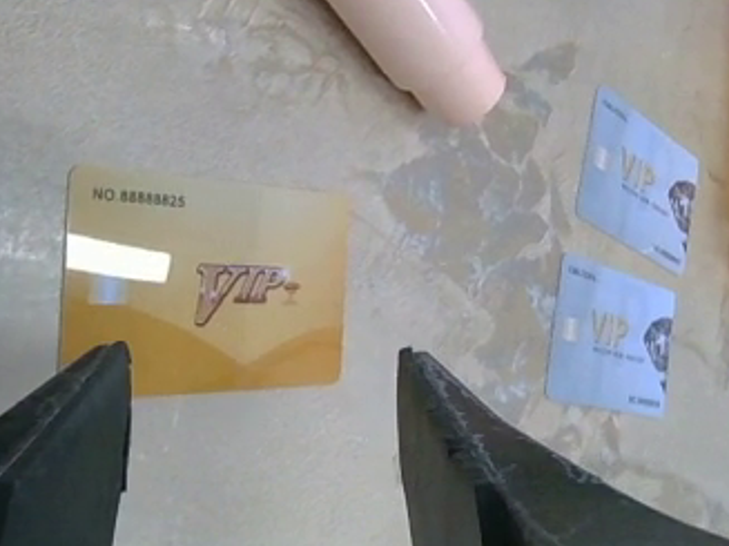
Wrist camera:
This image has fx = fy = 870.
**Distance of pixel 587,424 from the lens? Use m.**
0.339 m

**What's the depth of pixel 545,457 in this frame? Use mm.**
99 mm

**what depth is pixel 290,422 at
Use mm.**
238 mm

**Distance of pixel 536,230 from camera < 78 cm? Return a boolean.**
True

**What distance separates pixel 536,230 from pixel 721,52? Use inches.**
6.6 in

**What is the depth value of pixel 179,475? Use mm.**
214 mm

